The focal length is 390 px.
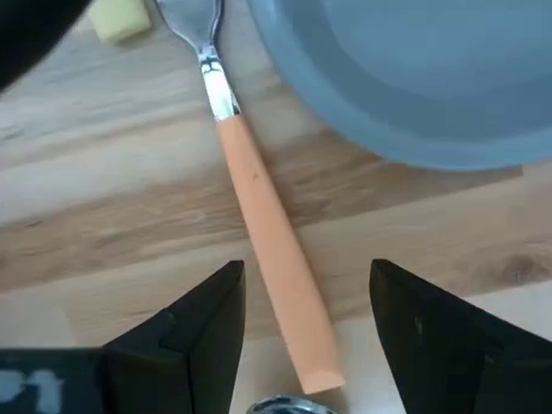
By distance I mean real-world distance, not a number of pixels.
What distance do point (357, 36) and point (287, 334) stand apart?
0.366 ft

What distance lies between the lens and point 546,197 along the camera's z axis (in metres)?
0.145

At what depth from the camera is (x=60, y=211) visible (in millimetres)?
157

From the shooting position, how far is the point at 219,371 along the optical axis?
7.5 centimetres

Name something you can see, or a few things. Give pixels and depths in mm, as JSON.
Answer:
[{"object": "orange-handled fork", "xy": [273, 250], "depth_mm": 147}]

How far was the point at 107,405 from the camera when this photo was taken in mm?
36

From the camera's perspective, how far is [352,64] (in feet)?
0.431

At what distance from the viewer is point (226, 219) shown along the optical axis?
0.503 feet

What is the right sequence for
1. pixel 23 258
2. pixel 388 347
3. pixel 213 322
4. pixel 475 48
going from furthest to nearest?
pixel 23 258, pixel 475 48, pixel 388 347, pixel 213 322

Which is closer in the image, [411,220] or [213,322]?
[213,322]

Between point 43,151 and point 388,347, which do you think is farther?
point 43,151

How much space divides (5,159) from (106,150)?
0.042 meters

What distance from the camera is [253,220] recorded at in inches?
5.61

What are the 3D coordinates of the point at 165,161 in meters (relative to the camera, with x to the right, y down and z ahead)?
(-0.042, -0.017, 0.149)

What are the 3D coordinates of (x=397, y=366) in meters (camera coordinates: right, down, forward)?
(0.028, 0.037, 0.089)

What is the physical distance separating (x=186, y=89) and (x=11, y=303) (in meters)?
0.123

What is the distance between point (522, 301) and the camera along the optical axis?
15.7 centimetres
